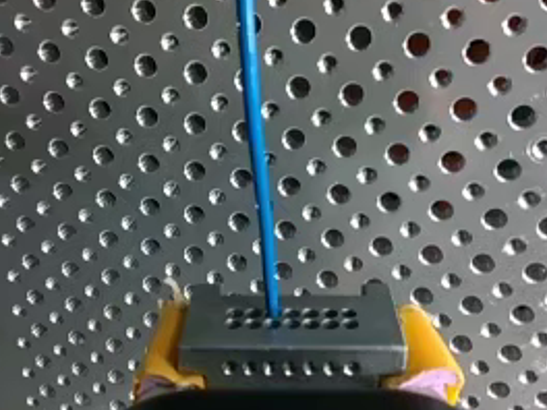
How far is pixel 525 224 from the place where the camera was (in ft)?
0.777

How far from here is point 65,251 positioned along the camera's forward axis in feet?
0.954

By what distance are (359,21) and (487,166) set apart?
7.1 centimetres

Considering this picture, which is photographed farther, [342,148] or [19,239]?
[19,239]

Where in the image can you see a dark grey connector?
(293, 332)

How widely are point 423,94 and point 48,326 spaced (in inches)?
8.39

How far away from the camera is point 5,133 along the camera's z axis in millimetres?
271

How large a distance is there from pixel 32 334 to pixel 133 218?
0.096m

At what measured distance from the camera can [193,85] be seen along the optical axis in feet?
0.798

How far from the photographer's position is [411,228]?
0.825ft

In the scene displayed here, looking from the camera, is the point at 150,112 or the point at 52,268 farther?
the point at 52,268

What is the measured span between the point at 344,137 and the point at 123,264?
119 mm

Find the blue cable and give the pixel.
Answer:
(255, 145)

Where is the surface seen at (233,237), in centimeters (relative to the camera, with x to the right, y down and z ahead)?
(-1.7, 1.4, 26.7)

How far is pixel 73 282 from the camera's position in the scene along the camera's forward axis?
298 mm

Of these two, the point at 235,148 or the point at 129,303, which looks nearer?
the point at 235,148

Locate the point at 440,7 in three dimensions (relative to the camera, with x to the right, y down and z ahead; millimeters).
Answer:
(56, -66, 212)

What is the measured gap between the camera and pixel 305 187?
0.820 ft

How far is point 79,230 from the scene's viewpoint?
0.932ft
